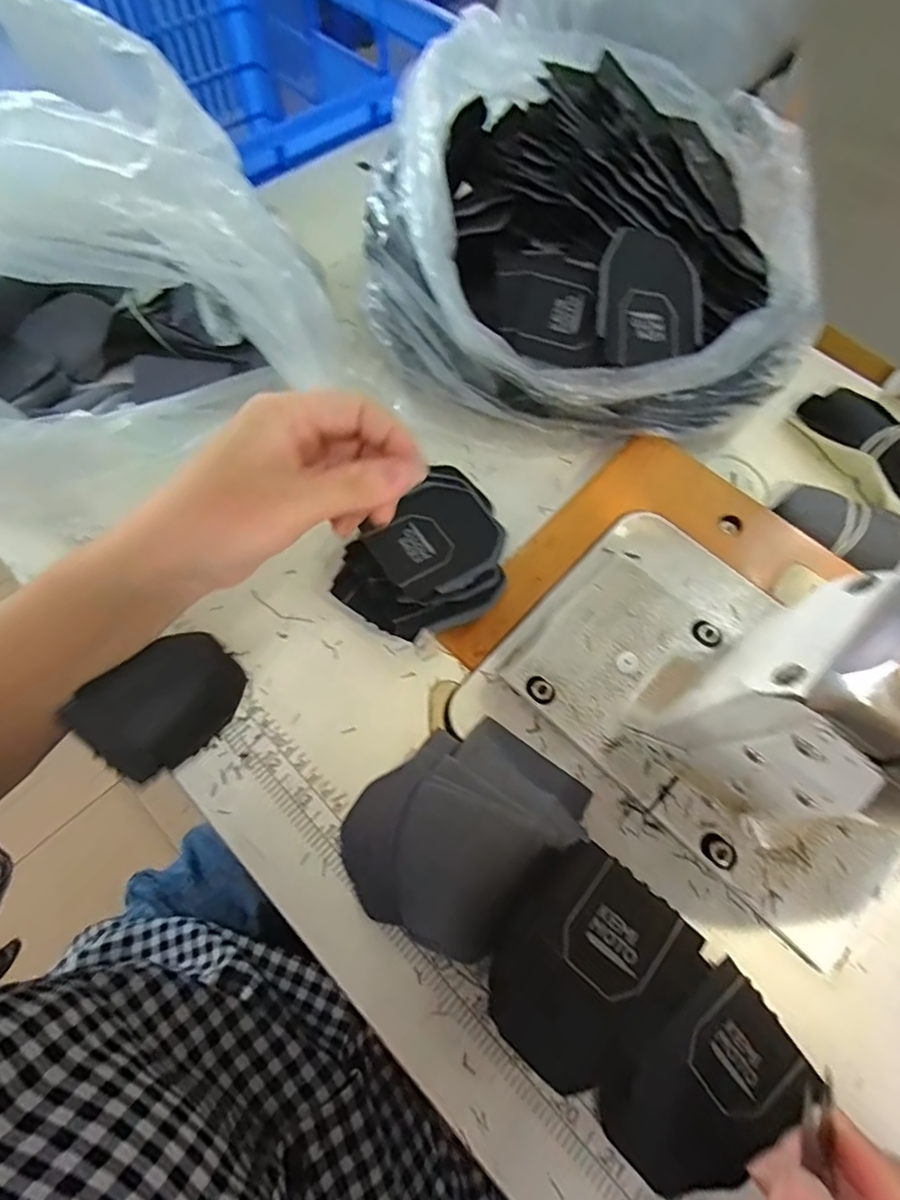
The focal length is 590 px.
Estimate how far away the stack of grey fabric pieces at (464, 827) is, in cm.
28.4
